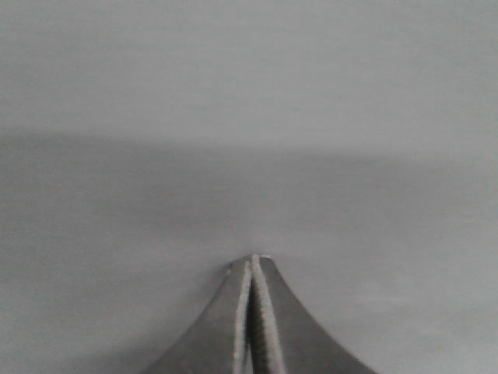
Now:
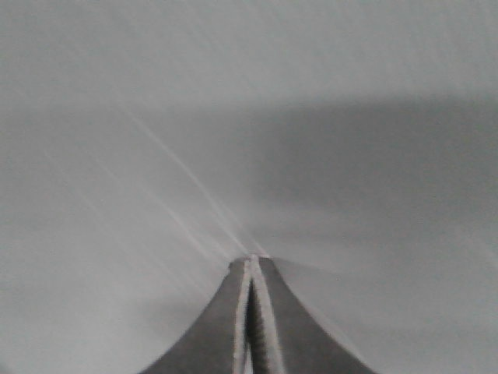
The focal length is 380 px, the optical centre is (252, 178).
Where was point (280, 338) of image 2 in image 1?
on the gripper
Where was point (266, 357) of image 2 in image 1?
on the gripper
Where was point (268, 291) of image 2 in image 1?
on the gripper
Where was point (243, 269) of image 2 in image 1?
on the gripper
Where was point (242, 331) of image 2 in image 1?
on the gripper
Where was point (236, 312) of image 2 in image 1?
on the gripper
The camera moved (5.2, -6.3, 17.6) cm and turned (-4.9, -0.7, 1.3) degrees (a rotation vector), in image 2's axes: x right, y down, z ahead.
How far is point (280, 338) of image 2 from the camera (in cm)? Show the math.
Match in image 1: it moves with the camera, so can't triangulate
Depth by eye ≈ 7.3 cm
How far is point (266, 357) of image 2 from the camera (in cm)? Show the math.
Match in image 1: it moves with the camera, so can't triangulate
Depth by eye ≈ 6.7 cm
